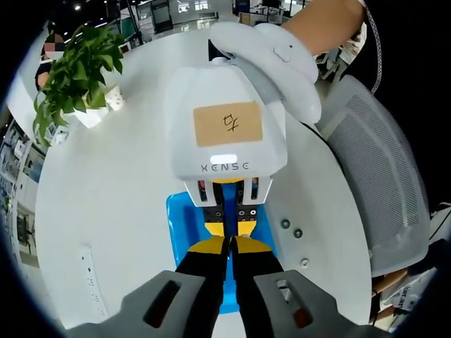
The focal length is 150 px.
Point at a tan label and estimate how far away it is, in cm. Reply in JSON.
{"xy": [232, 122], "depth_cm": 5.3}
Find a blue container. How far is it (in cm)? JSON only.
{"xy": [185, 217], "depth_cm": 21.4}
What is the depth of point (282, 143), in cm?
6.1
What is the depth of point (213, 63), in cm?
6.9
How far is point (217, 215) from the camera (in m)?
0.153
